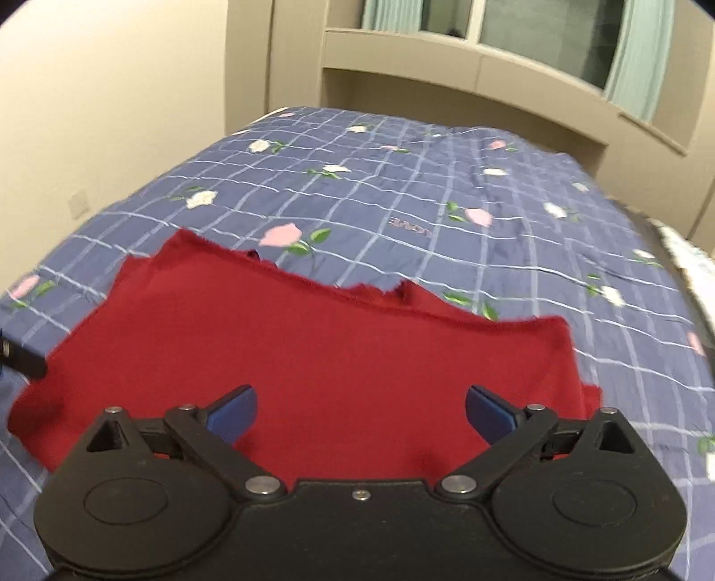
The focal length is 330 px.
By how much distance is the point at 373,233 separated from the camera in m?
0.405

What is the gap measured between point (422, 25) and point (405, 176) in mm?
1712

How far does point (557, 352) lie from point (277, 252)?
0.290 metres

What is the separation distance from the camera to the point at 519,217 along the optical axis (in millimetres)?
482

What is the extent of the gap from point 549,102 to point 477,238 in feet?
4.002

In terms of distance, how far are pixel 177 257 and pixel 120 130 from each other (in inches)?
46.27

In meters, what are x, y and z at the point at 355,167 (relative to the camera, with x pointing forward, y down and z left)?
(0.565, -0.252, 0.010)

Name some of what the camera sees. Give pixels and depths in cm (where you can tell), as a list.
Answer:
- beige headboard shelf [447, 75]: 115.4 cm
- quilt [447, 201]: 51.1 cm
- garment [312, 357]: 23.6 cm
- curtained window [536, 35]

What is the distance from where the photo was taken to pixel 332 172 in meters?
0.529

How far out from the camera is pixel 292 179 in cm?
49.9

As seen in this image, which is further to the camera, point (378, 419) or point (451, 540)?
point (378, 419)

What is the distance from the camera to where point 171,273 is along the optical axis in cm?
28.0

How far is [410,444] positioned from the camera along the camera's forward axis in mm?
194

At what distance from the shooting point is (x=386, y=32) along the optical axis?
1.116m

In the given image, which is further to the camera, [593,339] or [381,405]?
[593,339]

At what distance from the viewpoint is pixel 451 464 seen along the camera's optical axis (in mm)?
184

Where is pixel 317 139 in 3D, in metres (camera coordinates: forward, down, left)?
(0.670, -0.371, 0.097)
